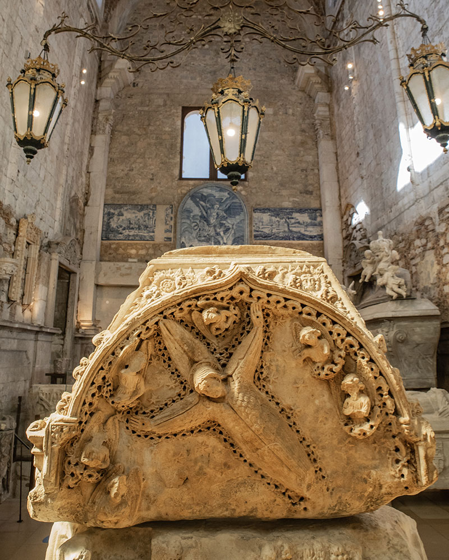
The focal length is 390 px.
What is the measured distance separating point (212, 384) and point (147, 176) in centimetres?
911

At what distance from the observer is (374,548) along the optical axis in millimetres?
1312

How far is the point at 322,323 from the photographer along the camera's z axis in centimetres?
135

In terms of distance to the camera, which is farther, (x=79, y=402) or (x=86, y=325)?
(x=86, y=325)

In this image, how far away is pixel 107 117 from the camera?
9.64 m

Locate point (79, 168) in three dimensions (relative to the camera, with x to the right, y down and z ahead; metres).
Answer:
(-3.27, -2.52, 8.73)

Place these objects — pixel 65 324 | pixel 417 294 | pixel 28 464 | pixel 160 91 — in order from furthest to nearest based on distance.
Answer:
1. pixel 160 91
2. pixel 65 324
3. pixel 417 294
4. pixel 28 464

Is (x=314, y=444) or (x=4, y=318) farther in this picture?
(x=4, y=318)

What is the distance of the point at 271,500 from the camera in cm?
136

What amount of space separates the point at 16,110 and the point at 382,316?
14.0 feet

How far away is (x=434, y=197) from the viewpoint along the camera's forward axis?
5.22m

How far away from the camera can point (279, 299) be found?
136 cm

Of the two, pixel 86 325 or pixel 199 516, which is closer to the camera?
pixel 199 516

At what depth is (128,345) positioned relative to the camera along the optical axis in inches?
51.5

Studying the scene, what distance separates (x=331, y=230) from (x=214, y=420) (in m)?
8.45

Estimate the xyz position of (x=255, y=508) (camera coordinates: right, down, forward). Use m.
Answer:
(0.11, 0.80, 1.36)

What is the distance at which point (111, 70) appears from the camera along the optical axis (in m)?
9.73

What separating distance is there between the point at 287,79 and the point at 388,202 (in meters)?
5.52

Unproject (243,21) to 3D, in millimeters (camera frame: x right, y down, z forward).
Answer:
(147, -2029, 3041)

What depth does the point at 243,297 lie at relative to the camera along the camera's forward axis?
138 cm

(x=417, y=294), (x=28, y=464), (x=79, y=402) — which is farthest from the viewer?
(x=417, y=294)

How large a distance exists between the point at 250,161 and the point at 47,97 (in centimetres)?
145

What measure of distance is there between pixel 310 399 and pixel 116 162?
9558 millimetres
